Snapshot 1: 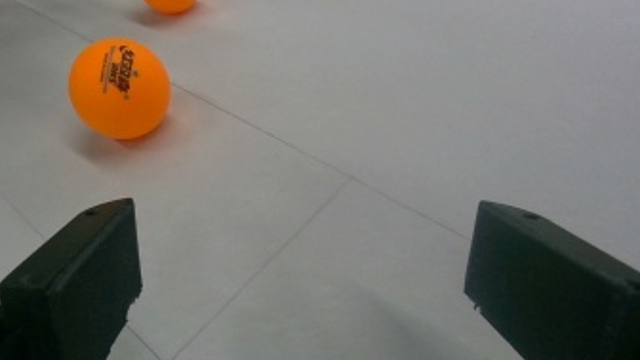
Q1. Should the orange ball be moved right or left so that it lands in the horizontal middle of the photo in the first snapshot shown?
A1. Right.

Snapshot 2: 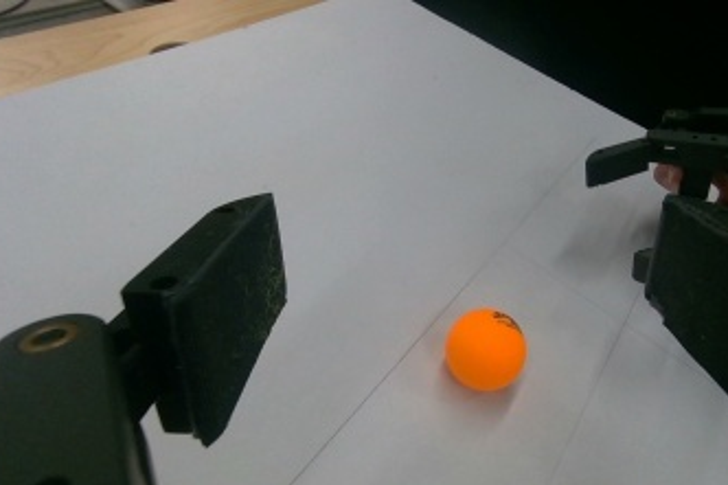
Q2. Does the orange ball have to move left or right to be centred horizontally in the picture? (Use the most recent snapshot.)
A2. Left.

